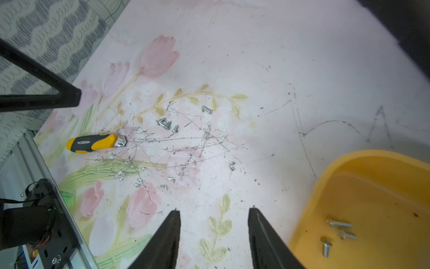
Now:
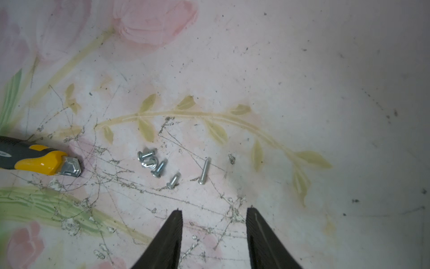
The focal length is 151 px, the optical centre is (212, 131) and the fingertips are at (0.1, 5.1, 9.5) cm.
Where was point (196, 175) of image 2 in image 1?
[186, 123]
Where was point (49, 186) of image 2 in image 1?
[107, 158]
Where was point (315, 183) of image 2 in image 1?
[242, 106]
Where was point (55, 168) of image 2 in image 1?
[112, 142]
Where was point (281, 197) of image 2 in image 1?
[228, 118]
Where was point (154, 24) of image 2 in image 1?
[160, 64]
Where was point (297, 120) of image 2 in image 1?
[229, 83]
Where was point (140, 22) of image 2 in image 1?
[154, 65]
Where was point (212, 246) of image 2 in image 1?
[198, 155]
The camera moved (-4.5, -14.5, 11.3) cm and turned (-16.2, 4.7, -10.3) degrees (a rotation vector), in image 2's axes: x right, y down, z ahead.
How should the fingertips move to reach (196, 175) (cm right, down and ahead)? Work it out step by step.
Same point in image 1: (186, 123)
Lens distortion: small
With the camera's turn undone = (186, 123) rotated by (16.2, -4.7, 10.3) degrees = (177, 72)
Parallax in y = 72 - 175 = -103 px
Pixels from centre = 72 - 131 = -59 px
Depth = (focal length * move down - pixels from centre * move ahead) / parallax = (151 * (-14.5) - (-59) * 11.3) / (-103) = (-2189.5 - (-666.7)) / (-103) = -1522.8 / (-103) = 14.8 cm
Right of the camera: about -1.6 cm
Down from the camera: about 4.0 cm
From the fingertips = (right, down, depth) - fingertips = (-1.6, 4.0, 14.8) - (0.1, 5.1, 9.5) = (-1.7, -1.1, 5.3) cm
Between the fingers? no
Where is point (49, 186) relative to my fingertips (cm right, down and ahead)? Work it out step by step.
Same point in image 1: (107, 158)
Lens distortion: small
With the camera's turn undone = (107, 158) rotated by (16.2, -4.7, 10.3) degrees = (87, 94)
Parallax in y = 94 - 186 = -92 px
Pixels from centre = 94 - 131 = -37 px
Depth = (focal length * move down - pixels from centre * move ahead) / parallax = (151 * (-14.5) - (-37) * 11.3) / (-92) = (-2189.5 - (-418.1)) / (-92) = -1771.4 / (-92) = 19.3 cm
Right of the camera: about -20.9 cm
Down from the camera: about 6.6 cm
From the fingertips = (right, down, depth) - fingertips = (-20.9, 6.6, 19.3) - (0.1, 5.1, 9.5) = (-21.0, 1.5, 9.8) cm
Between the fingers? no
